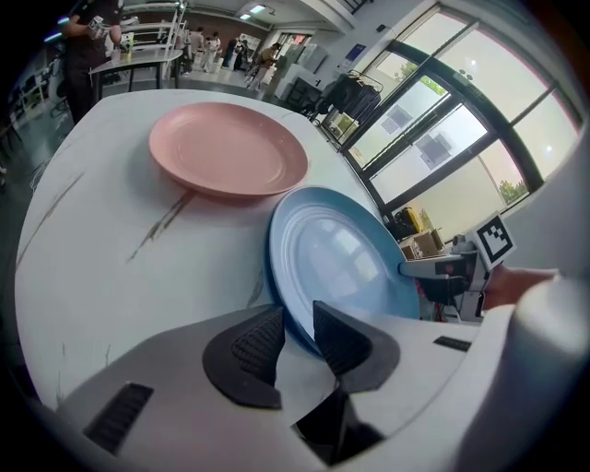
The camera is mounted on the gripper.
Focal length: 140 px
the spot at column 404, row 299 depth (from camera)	189 mm
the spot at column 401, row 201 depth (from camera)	2078 mm
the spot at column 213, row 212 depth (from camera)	148 mm
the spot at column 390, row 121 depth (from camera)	1824 mm
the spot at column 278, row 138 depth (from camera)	260 mm
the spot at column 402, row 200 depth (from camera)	2065 mm
